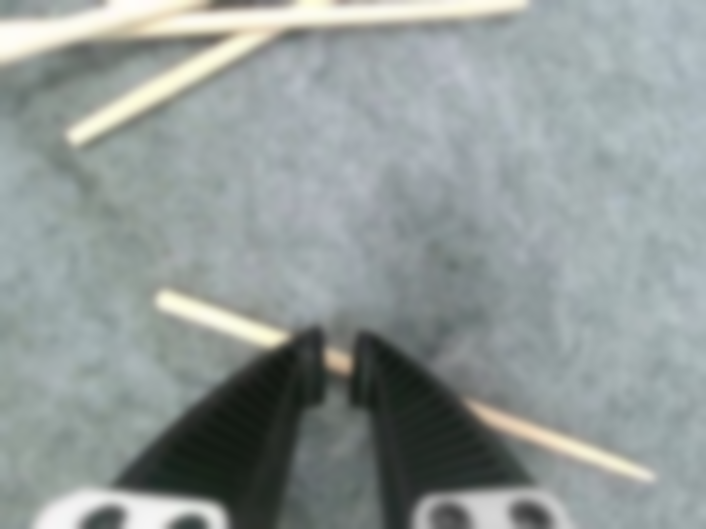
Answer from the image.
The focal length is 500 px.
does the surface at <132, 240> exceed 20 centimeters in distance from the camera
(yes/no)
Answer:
no
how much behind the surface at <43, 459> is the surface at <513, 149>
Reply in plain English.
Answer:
It's 6.8 centimeters deeper.
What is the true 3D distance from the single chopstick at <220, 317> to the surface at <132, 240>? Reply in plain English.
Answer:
Approximately 3.1 centimeters.
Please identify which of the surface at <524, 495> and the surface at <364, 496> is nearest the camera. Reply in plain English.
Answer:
Pretty sure it's the surface at <524, 495>.
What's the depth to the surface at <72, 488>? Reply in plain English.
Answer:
Maybe 12.1 centimeters.
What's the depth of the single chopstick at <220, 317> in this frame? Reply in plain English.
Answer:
13.7 centimeters.
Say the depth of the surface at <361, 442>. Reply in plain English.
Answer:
Close to 14.9 centimeters.
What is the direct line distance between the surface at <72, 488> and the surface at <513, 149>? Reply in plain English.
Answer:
I'd say 17.5 centimeters.
